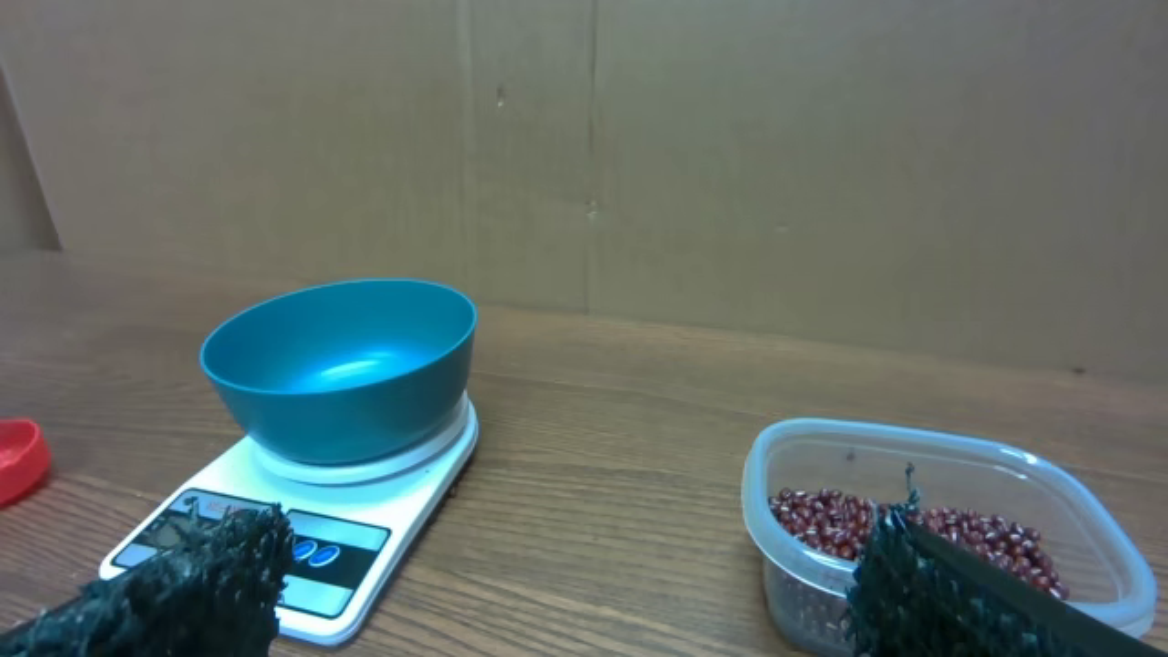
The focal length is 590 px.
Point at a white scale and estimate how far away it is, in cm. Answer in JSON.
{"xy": [358, 508], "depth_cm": 34.2}
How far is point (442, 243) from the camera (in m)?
0.68
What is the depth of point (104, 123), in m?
0.75
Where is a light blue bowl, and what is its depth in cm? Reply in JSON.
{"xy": [338, 364], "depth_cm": 44.8}
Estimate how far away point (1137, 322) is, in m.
0.52
